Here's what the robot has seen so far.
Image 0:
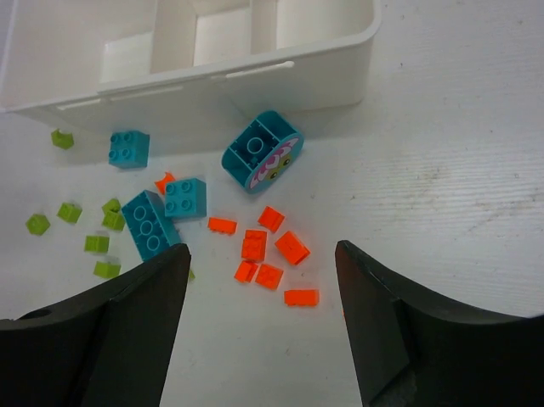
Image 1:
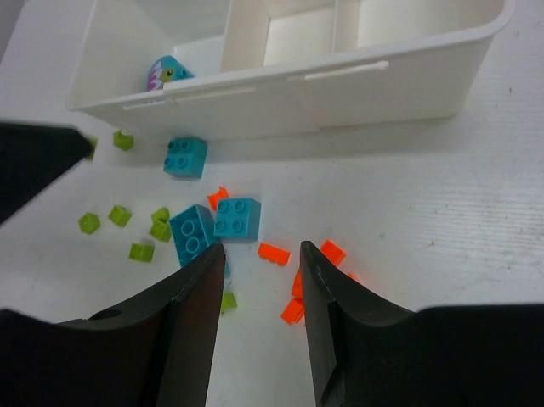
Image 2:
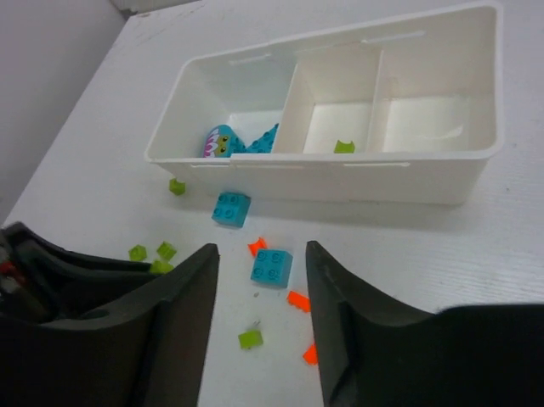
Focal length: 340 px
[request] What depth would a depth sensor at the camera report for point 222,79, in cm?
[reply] 40.3
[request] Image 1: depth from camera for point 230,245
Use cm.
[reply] 28.5
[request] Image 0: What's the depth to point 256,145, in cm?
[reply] 26.2
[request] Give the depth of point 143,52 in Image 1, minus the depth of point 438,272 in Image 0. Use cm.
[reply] 10.6
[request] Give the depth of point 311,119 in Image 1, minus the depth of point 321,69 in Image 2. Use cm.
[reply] -9.5
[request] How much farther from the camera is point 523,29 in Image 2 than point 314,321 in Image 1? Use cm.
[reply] 24.1
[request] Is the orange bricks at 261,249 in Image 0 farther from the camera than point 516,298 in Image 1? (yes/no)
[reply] yes
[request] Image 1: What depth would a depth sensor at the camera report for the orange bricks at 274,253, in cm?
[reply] 25.9
